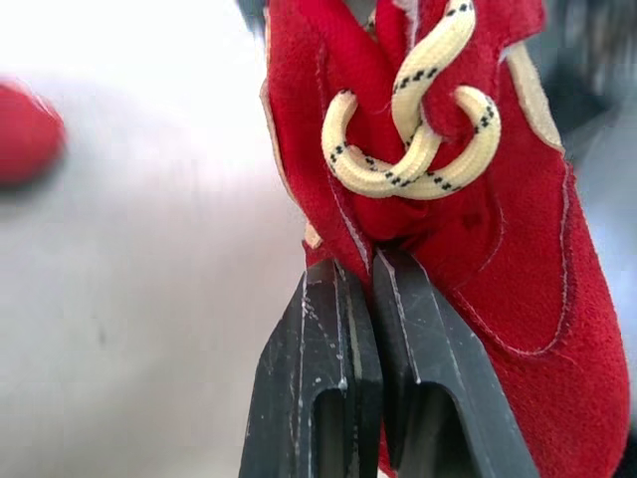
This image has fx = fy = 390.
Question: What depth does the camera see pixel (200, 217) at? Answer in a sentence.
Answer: Pixel (200, 217) sits 256 millimetres from the camera.

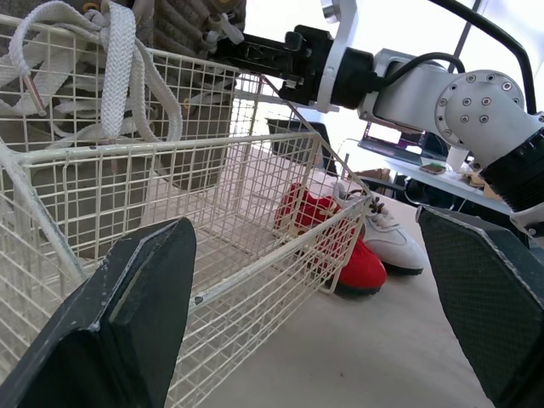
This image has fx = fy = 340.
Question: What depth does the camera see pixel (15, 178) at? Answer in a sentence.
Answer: Pixel (15, 178) sits 113 millimetres from the camera.

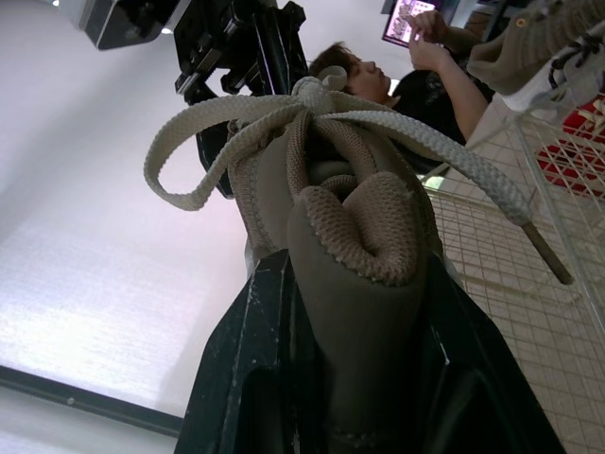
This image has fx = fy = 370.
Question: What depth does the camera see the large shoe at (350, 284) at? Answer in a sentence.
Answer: The large shoe at (350, 284) sits 57 millimetres from the camera.

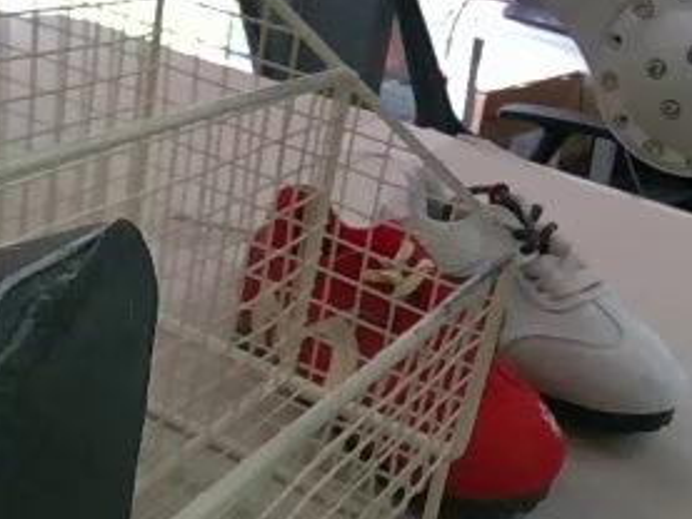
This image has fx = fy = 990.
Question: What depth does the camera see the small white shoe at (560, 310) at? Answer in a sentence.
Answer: The small white shoe at (560, 310) sits 430 millimetres from the camera.

